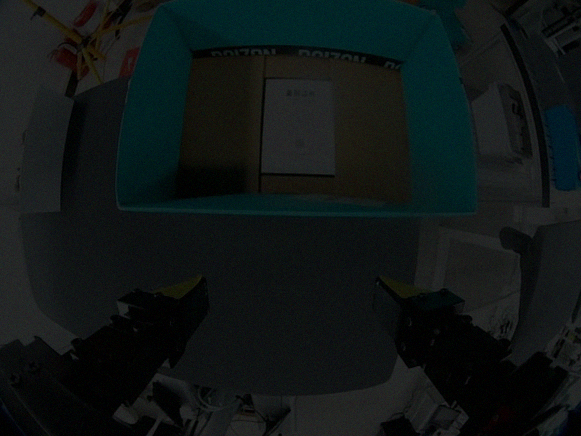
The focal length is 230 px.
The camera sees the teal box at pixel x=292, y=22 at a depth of 0.238 meters.
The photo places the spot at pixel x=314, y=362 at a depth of 0.378 meters.
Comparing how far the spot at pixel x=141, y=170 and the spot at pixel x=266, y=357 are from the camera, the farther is the spot at pixel x=266, y=357.
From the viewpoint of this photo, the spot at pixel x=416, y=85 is 0.280 meters away.
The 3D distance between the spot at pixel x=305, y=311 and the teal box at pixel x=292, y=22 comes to 0.461 meters.
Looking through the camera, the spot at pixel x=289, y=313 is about 0.367 meters away.
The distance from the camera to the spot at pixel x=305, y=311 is 0.367 meters.
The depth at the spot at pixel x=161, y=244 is 0.355 meters.
